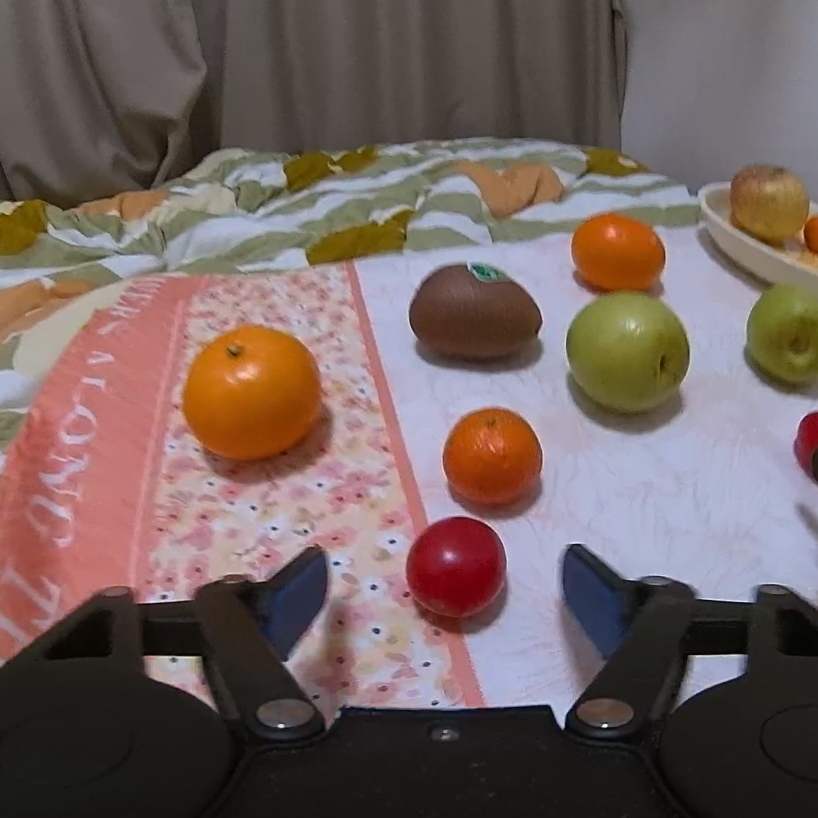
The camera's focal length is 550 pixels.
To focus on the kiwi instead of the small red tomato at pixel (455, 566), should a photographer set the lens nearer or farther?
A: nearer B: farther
B
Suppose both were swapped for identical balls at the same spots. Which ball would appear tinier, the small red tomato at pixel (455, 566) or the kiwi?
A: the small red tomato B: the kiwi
B
